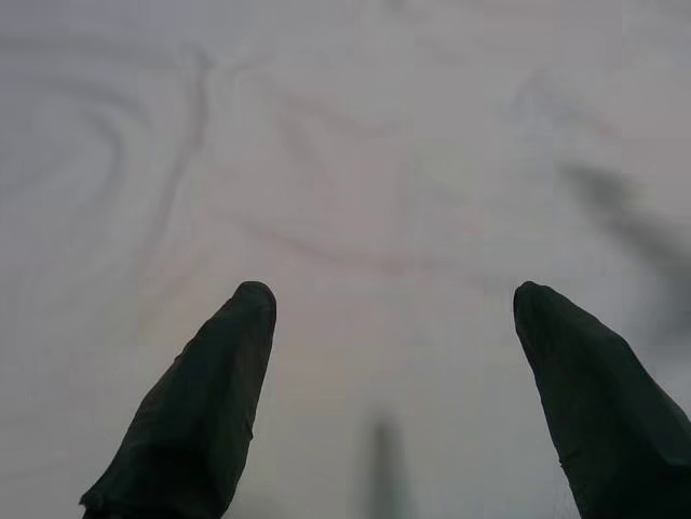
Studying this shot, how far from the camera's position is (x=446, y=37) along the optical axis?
0.43 meters

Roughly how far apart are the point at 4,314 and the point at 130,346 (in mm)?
84

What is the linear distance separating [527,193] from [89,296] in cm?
28.0

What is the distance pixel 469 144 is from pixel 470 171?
31 mm

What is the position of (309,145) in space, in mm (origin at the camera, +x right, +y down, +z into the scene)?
(-31, -86, 333)

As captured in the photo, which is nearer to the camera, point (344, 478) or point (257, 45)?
point (344, 478)

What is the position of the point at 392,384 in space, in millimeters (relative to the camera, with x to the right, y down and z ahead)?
(21, 61, 215)

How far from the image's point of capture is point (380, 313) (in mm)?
239

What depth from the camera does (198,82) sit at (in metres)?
0.40

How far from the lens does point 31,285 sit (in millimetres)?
262

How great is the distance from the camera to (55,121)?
1.227ft

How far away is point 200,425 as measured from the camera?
6.3 centimetres

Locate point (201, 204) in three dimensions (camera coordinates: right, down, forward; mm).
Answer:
(-101, -37, 298)

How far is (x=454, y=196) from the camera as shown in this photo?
0.29 metres

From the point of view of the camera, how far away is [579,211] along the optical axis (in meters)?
0.28

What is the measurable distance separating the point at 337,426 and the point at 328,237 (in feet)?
0.38

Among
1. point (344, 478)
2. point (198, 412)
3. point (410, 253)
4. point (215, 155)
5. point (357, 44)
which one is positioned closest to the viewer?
point (198, 412)

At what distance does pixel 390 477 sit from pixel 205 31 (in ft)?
1.54

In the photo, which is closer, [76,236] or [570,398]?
[570,398]

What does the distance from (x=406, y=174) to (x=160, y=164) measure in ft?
0.60

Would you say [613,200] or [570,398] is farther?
[613,200]

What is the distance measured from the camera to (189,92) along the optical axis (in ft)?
1.28

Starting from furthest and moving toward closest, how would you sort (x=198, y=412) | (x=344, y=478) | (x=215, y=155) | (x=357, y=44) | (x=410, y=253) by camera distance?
(x=357, y=44), (x=215, y=155), (x=410, y=253), (x=344, y=478), (x=198, y=412)
